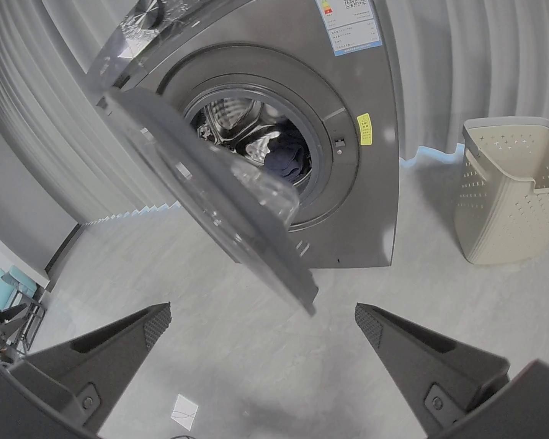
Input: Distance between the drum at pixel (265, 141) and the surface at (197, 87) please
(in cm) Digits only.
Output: 39.9
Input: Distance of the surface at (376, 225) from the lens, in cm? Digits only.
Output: 44.8
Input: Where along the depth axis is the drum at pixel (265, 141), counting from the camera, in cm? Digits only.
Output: 67.6
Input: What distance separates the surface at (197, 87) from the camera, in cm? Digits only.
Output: 29.4
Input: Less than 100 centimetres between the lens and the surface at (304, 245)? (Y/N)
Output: Y
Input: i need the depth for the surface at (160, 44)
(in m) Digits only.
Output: 0.223
